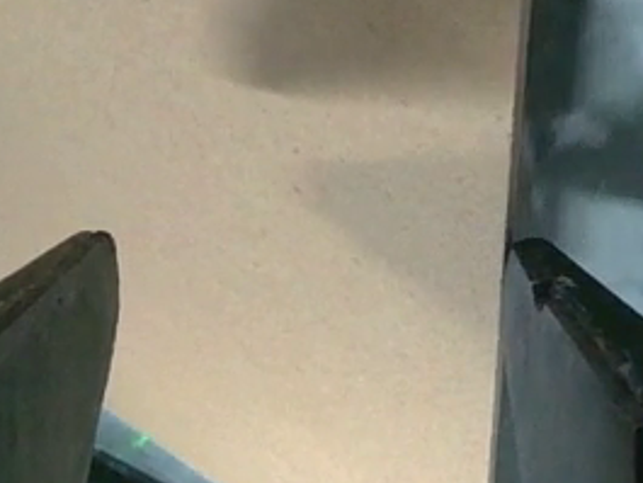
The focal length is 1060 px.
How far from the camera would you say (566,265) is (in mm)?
126

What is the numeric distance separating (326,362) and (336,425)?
28mm

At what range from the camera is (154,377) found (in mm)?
315

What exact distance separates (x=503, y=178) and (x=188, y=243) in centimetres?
9.9

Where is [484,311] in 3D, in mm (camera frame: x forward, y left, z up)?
(184, -28, -12)

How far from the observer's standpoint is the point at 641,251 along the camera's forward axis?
15.7cm

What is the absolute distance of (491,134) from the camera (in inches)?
5.86

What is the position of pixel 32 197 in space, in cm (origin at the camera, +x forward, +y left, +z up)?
(27.4, 7.4, 1.2)

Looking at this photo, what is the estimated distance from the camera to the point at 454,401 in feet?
0.702

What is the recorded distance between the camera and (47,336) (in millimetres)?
115

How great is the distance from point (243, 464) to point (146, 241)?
9.9cm

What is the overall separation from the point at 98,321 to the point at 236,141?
0.061 metres

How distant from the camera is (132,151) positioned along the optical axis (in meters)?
0.219

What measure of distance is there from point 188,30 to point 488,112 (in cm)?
5.7

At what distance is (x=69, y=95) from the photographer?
219 millimetres

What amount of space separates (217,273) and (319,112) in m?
0.077

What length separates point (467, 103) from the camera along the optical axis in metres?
0.147

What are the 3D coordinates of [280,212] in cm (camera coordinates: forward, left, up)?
(20.1, 0.8, 0.6)
